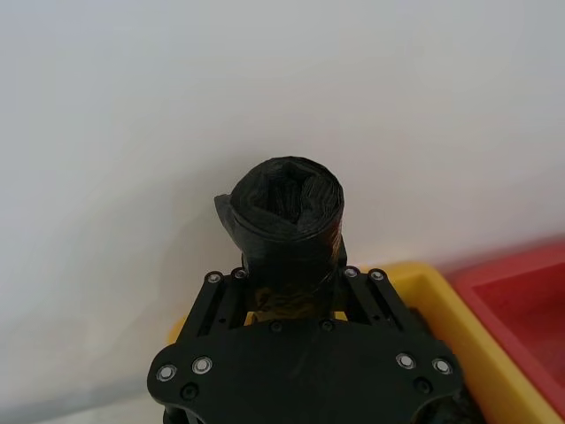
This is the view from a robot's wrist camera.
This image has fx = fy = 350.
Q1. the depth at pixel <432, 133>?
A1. Approx. 18.4 centimetres.

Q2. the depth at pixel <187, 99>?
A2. Approx. 14.3 centimetres.

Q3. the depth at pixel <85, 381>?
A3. Approx. 22.5 centimetres.

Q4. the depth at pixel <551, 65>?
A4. Approx. 18.3 centimetres.

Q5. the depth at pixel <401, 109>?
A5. Approx. 17.0 centimetres.

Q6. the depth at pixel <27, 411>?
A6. Approx. 22.5 centimetres.

